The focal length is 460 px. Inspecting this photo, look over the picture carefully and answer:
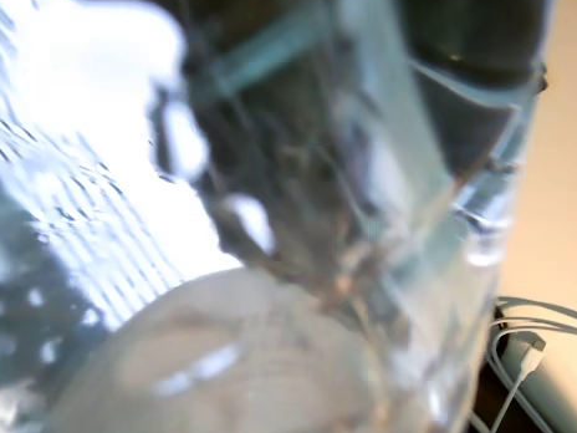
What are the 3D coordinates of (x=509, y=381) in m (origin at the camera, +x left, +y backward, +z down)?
(-0.149, -0.306, 0.111)

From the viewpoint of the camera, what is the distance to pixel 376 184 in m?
0.216

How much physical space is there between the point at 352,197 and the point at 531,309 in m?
0.135

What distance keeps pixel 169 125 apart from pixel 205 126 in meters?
0.015

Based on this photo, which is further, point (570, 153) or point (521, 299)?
point (521, 299)

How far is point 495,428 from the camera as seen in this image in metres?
0.307

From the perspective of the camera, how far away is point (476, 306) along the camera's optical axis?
0.810 ft

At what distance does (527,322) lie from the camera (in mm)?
269

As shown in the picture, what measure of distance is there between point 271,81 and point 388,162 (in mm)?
64

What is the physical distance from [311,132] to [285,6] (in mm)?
53

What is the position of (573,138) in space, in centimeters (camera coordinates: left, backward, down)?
(-12.0, -19.3, -3.3)

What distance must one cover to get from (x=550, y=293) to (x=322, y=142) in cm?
15.2

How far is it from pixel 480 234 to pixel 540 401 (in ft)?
0.506

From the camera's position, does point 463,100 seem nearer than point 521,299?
Yes

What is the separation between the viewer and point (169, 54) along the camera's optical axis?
0.201 m

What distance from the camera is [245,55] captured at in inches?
8.09

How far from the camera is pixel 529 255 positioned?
0.794 feet

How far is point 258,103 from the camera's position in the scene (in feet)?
0.685

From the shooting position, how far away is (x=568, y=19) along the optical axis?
6.58 inches

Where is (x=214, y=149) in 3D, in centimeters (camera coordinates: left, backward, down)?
(3.2, -20.8, -2.9)
